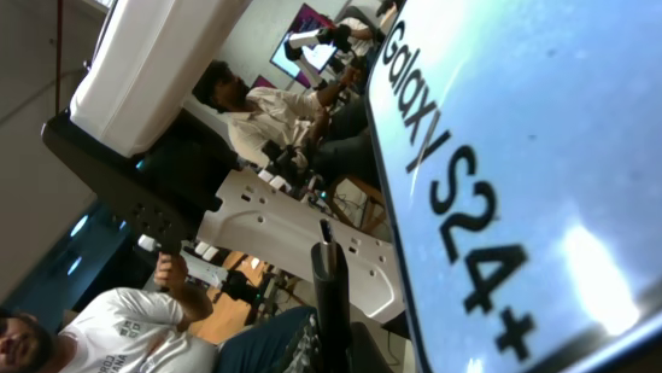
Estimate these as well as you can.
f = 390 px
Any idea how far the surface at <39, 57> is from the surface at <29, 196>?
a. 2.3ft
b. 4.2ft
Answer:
b
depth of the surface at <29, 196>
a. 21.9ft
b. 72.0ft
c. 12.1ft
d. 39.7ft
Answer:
c
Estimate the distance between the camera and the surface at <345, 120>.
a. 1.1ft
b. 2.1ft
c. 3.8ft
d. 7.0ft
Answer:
d
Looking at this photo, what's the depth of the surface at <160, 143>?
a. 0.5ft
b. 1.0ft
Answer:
b
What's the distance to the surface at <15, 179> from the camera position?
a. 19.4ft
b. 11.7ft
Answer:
b
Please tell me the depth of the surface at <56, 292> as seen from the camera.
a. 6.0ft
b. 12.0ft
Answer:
b
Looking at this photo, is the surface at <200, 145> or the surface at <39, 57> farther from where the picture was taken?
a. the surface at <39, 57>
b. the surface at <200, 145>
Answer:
a
